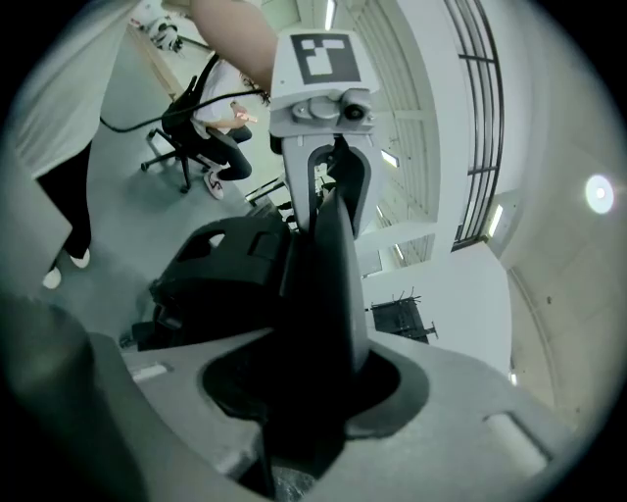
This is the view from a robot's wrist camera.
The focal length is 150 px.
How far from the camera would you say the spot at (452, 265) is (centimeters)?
210.6 centimeters
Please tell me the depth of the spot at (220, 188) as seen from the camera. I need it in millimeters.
1249 millimeters
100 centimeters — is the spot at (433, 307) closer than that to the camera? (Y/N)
N
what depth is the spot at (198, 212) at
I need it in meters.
0.997 meters
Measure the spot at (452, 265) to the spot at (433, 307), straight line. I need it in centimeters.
91.1 centimeters
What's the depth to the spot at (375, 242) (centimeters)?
222.1 centimeters
